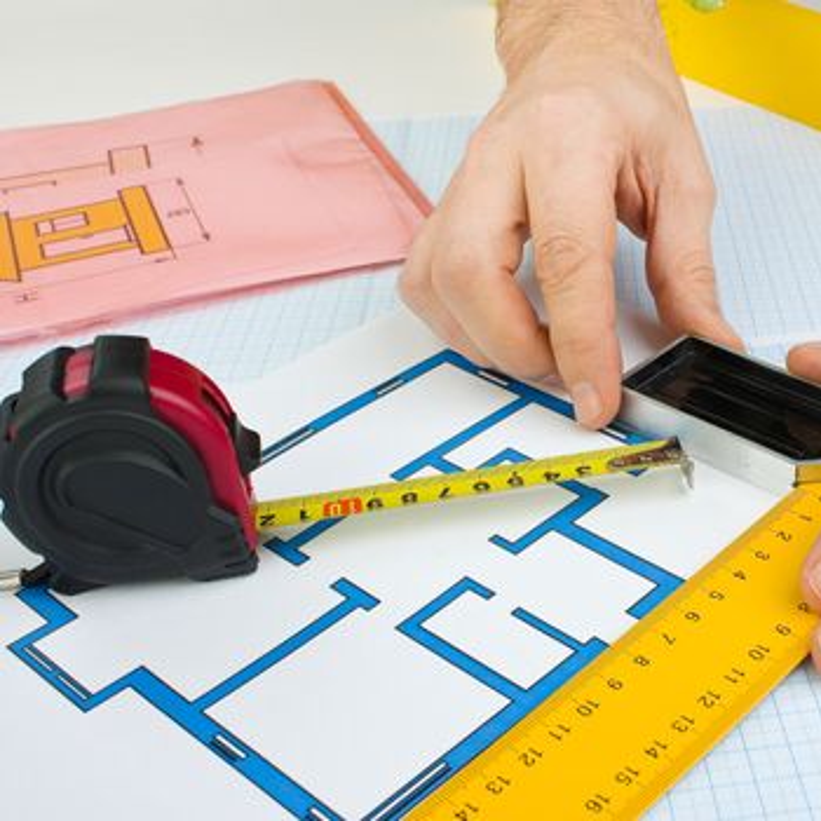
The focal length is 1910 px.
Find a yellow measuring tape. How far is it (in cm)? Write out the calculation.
Pixel: (470, 482)
Edge pixels: (254, 514), (681, 453)
Size in pixels = √((681 - 254)² + (514 - 453)²) = 431 px
Physical size ≈ 11.7 cm
Distance = focal length · physical size / size in pixels = 1910 · 11.7 / 431 = 51.8 cm
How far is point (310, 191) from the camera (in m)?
0.69
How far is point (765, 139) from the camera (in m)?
0.73
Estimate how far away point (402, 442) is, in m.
0.55
